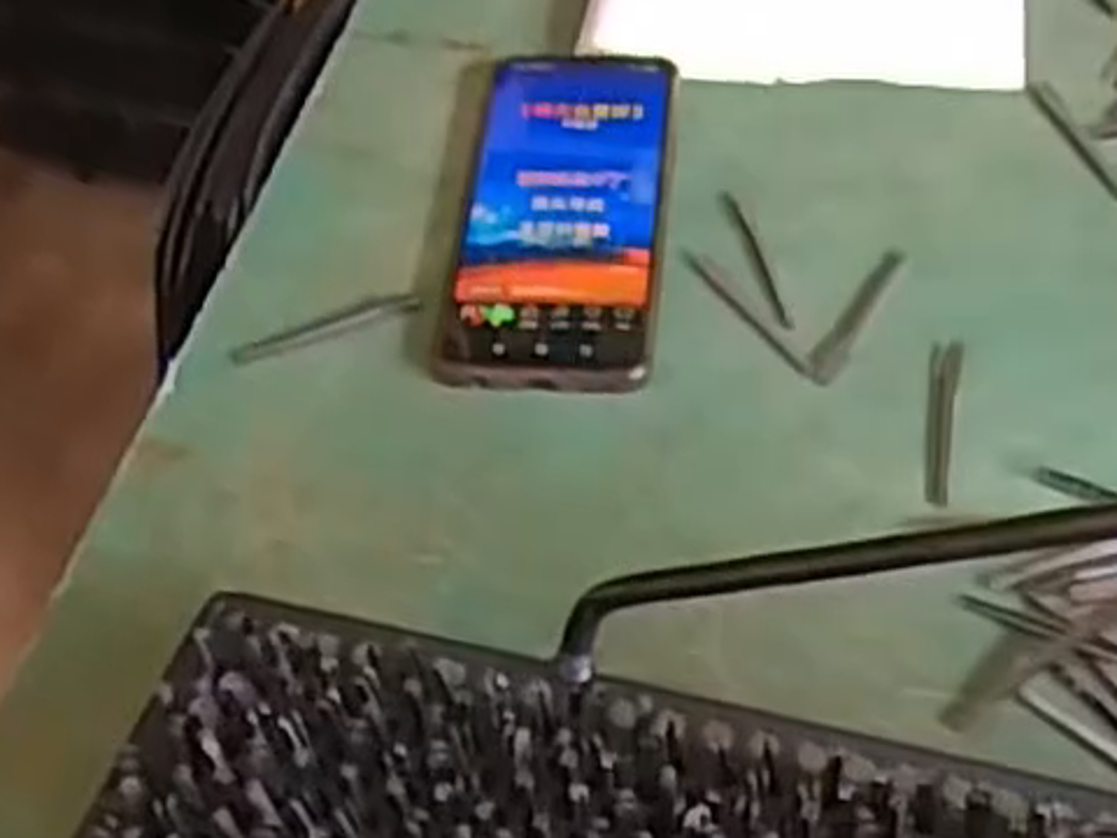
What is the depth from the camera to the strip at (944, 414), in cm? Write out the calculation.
Edges: (949, 341), (931, 506)
Real span across the view ≈ 5.5 cm
Span in pixels = √((949 - 931)² + (506 - 341)²) = 166 px
Focal length ≈ 1570 px
Distance = focal length × real span / span in pixels = 1570 × 5.5 / 166 = 52.0 cm
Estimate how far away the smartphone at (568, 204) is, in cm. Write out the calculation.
Edges: (572, 54), (538, 388)
Real span across the view ≈ 12.4 cm
Span in pixels = √((572 - 538)² + (388 - 54)²) = 336 px
Distance = focal length × real span / span in pixels = 1570 × 12.4 / 336 = 57.9 cm
